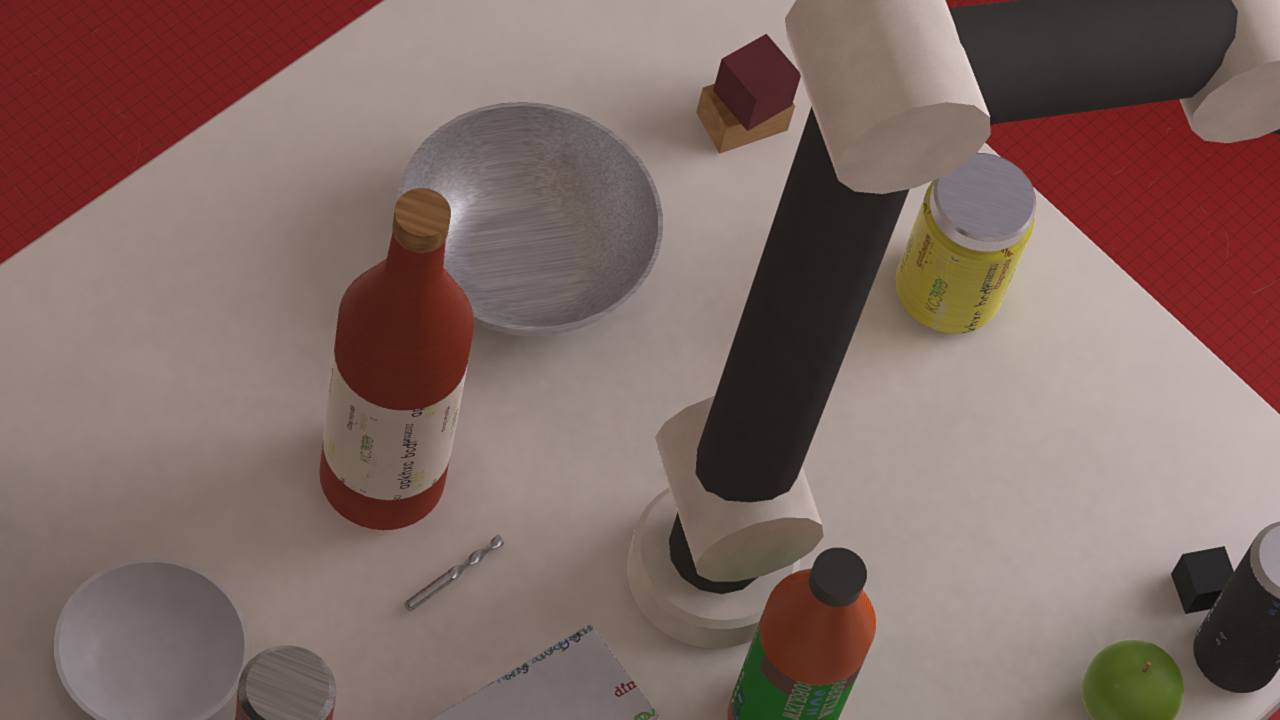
Work out how far the bottle at (x=397, y=375) is from the camera's viewpoint.
[1] 4.0 m [2] 15.2 m [3] 7.8 m [4] 2.0 m
[4]
Let me check the distance from pixel (x=1031, y=213) to the block at (x=756, y=82).
[1] 0.3 m [2] 0.2 m [3] 0.5 m [4] 0.1 m
[2]
Distance of the block at (x=756, y=82) from the lens?
[1] 9.5 m [2] 2.3 m [3] 4.7 m [4] 19.3 m
[2]
What's the camera's distance to pixel (x=601, y=651)?
[1] 0.3 m [2] 0.6 m [3] 2.1 m [4] 1.1 m
[3]
I want to know how far the bottle at (x=397, y=375) is from the cube at (x=1201, y=578).
[1] 0.4 m [2] 0.7 m [3] 0.5 m [4] 0.3 m
[3]
Let me know whether the cube at (x=1201, y=578) is farther from the camera than 5 m.
[1] No [2] Yes
[1]
Roughly how far is pixel (x=601, y=651) from pixel (x=1197, y=611) in the actual scene?
[1] 0.4 m [2] 0.8 m [3] 1.7 m
[1]
